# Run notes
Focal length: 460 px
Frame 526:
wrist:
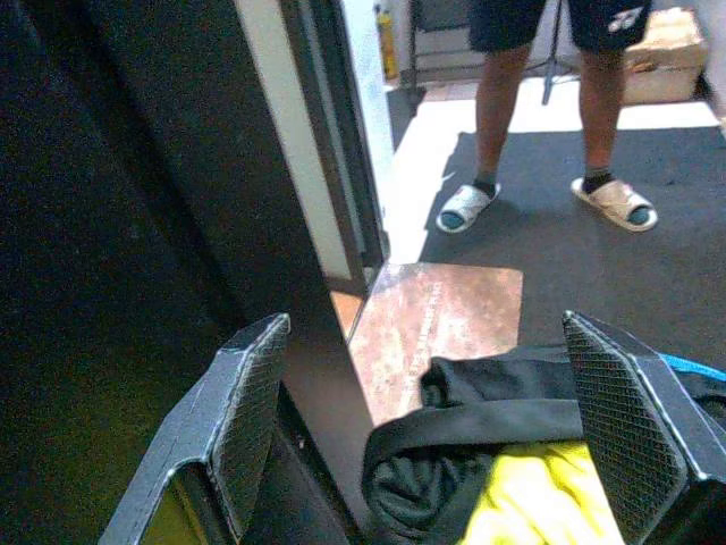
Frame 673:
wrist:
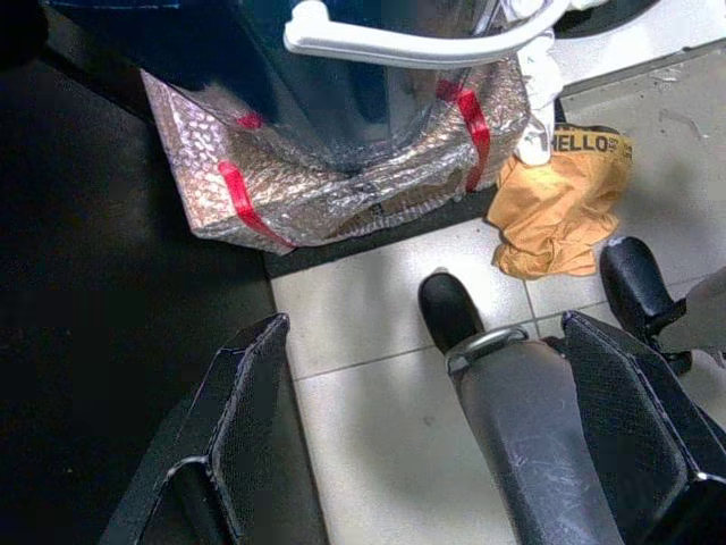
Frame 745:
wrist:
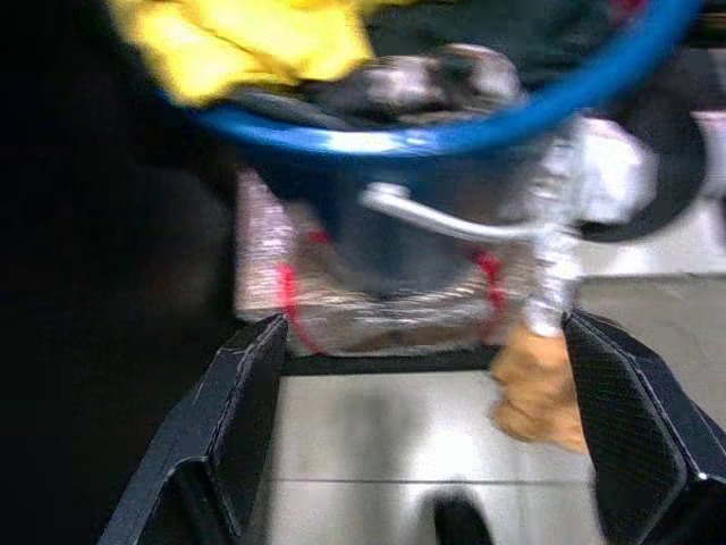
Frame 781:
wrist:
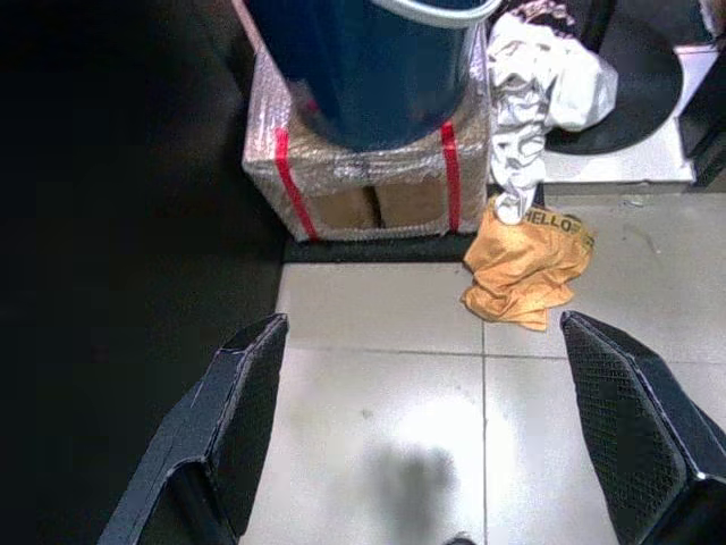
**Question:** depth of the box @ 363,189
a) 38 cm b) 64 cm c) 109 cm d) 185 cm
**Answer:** b)

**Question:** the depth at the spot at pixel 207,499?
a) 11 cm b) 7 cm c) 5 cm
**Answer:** b)

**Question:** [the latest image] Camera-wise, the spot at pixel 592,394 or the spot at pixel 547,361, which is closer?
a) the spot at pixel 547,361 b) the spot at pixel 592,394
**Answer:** b)

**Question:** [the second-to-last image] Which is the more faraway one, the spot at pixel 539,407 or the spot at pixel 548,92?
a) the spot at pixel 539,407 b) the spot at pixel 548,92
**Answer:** a)

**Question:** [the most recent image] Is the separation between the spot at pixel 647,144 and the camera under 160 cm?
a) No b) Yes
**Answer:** b)

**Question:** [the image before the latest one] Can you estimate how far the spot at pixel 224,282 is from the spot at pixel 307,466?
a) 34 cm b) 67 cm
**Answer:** a)

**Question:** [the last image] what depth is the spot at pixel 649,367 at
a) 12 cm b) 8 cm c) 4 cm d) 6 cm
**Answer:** b)

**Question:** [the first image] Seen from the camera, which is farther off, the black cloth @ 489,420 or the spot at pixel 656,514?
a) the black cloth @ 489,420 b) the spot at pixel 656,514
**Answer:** a)

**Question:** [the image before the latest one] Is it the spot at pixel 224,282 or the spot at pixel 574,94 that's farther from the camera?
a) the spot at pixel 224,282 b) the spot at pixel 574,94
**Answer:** a)

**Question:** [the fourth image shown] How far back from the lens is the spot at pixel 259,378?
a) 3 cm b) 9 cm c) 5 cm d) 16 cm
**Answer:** b)

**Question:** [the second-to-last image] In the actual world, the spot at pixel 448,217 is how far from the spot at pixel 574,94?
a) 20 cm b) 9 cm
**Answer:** b)

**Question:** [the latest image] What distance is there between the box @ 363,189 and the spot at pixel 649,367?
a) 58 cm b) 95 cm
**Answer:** a)

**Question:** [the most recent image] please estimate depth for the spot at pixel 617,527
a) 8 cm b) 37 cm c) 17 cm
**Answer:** a)

